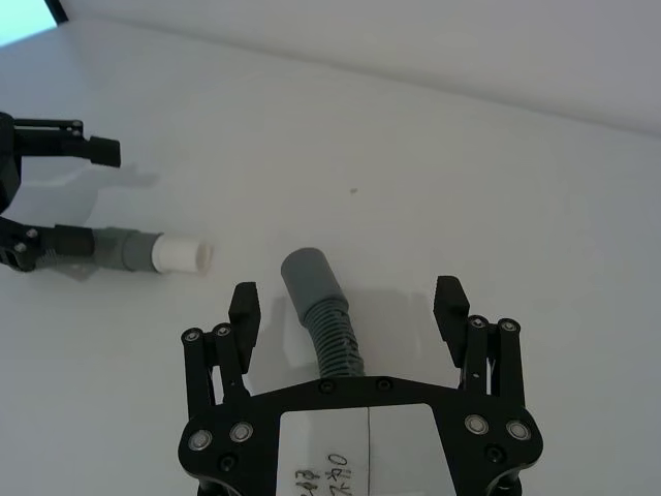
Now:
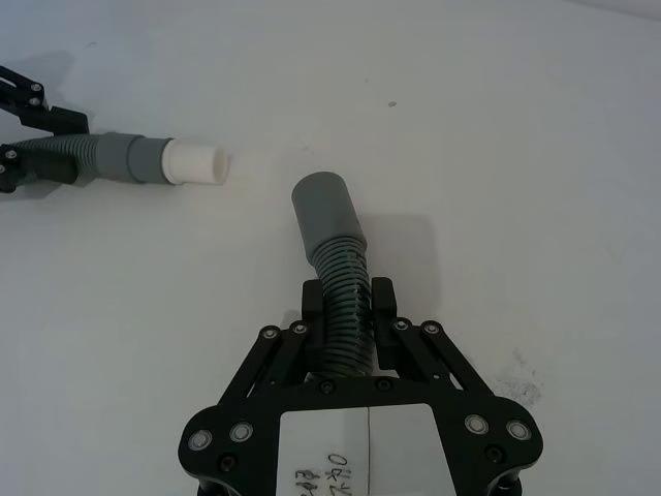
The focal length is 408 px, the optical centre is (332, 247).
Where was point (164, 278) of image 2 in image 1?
[149, 356]
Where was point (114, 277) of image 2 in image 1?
[102, 356]
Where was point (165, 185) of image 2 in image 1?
[152, 274]
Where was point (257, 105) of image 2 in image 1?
[236, 204]
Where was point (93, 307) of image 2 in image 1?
[82, 384]
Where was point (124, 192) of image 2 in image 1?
[116, 279]
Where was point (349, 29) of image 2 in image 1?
[315, 140]
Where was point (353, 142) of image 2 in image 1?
[317, 235]
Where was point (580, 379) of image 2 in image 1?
hidden
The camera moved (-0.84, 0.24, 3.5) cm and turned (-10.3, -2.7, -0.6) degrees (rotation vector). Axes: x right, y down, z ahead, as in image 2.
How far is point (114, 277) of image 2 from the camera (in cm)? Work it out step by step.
Match in image 1: (102, 356)
Lens distortion: small
With the camera's turn undone = (102, 356) rotated by (10.3, 2.7, 0.6) degrees = (132, 276)
Shift in x = 132 - 114 = 18 px
Pixels from centre = 132 - 332 = -200 px
Depth = (focal length * move right - pixels from centre * move ahead) / shift = (408 * (-0.84) - (-200) * 3.5) / 18 = (-342.72 - (-700)) / 18 = 357.28 / 18 = 19.8 cm
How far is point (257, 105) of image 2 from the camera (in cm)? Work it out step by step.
Match in image 1: (236, 204)
Lens distortion: small
With the camera's turn undone = (236, 204) rotated by (10.3, 2.7, 0.6) degrees = (254, 127)
Shift in y = 127 - 105 = 22 px
Pixels from centre = 127 - 247 = -120 px
Depth = (focal length * move down - pixels from centre * move ahead) / shift = (408 * 0.24 - (-120) * 3.5) / 22 = (97.92 - (-420)) / 22 = 517.92 / 22 = 23.5 cm
